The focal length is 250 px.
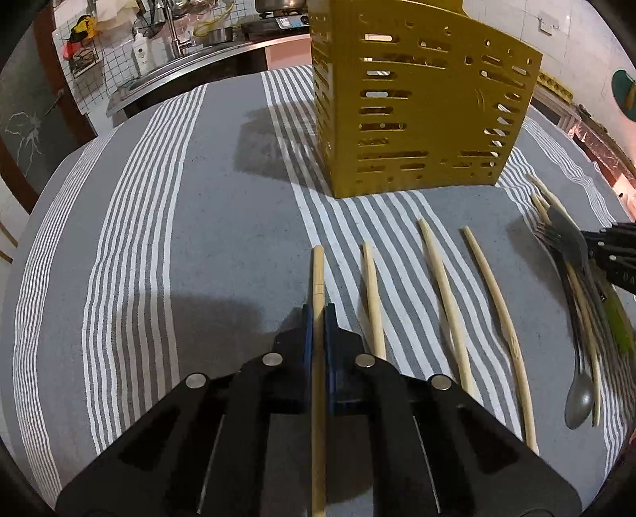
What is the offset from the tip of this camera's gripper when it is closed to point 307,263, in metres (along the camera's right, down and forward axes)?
(-0.006, -0.029, 0.004)

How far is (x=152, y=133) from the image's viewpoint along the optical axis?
0.784 feet

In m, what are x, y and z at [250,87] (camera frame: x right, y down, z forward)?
(-0.097, -0.238, 0.285)

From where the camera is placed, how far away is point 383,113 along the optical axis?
113mm

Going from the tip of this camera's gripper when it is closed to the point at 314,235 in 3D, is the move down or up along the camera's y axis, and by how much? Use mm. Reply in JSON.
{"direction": "up", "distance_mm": 45}

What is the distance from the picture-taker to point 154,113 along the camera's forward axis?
0.280 meters

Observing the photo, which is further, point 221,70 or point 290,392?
point 221,70

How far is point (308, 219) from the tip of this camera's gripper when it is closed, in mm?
60

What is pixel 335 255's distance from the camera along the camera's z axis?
137 millimetres

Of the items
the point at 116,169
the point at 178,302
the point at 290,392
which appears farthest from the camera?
the point at 116,169

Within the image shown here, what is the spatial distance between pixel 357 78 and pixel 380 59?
15mm

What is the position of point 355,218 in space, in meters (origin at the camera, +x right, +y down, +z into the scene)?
(0.024, -0.022, 0.150)

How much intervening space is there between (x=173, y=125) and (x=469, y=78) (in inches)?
12.34

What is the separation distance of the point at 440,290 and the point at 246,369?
0.105 meters

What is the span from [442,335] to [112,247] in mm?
235

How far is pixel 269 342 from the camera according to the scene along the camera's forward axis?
0.366ft

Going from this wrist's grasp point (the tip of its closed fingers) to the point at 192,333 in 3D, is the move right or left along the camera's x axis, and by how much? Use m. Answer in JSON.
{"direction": "left", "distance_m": 0.066}

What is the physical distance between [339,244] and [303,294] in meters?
0.037

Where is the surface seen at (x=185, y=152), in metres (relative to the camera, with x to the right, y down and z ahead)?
(-0.131, -0.099, 0.201)

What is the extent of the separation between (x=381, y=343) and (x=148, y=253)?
6.11 inches

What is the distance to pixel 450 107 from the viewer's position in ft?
0.358

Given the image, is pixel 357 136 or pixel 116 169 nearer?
pixel 357 136

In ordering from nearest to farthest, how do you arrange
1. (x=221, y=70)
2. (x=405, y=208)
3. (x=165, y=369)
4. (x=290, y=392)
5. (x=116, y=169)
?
(x=290, y=392)
(x=165, y=369)
(x=405, y=208)
(x=116, y=169)
(x=221, y=70)

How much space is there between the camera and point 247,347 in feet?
0.362

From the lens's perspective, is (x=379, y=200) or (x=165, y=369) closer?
(x=165, y=369)

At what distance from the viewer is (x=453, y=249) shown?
136mm

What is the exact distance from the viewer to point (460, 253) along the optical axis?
0.438 feet
